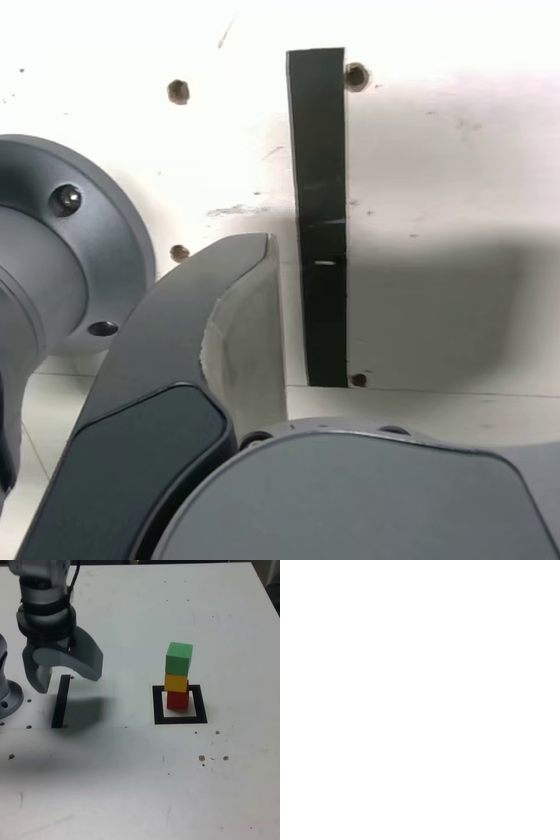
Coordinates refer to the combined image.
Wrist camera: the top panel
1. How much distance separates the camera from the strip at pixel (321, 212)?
182 mm.
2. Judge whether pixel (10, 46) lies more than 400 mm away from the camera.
No.
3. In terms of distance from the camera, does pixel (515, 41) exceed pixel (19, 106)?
No.
